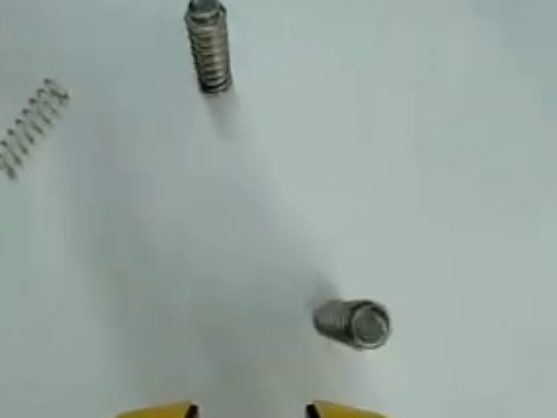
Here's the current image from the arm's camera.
How far back from the lens is the point at (518, 133)? (in mm) Reply in plain English. About 198 millimeters from the camera.
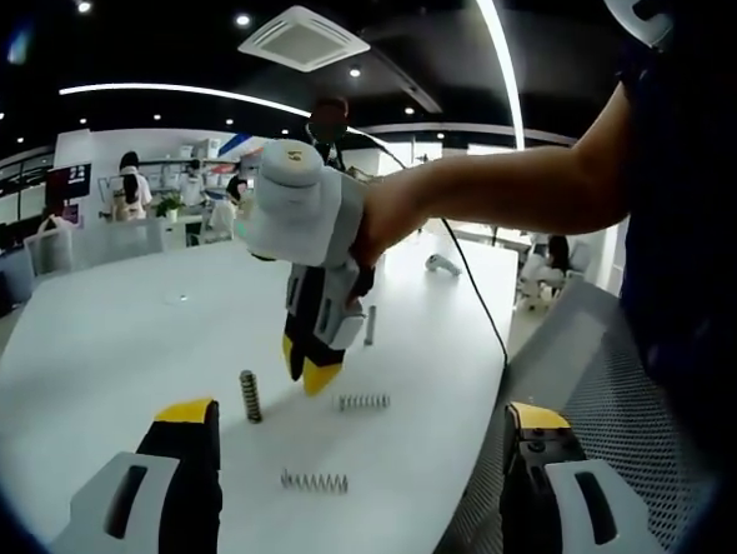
How far back from the lens is the point at (344, 327)? (in mm) Reply in plain English. About 187 millimeters from the camera.
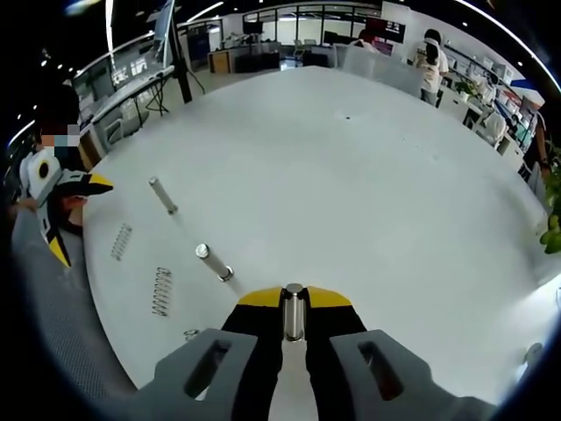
How far back from the lens is the point at (415, 190)? (in mm) Reply in plain English. About 239 millimeters from the camera.
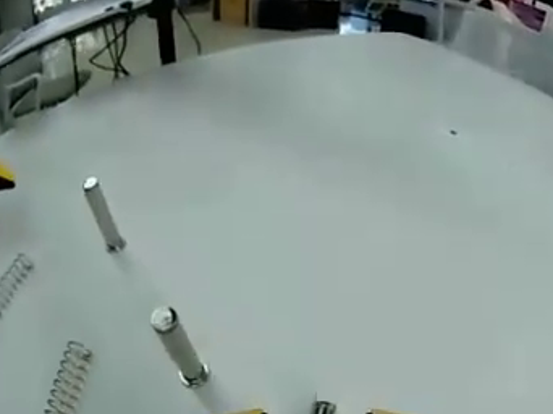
How far back from the lens is the point at (489, 400)? (in mm) Reply in plain English. About 140 millimeters from the camera.
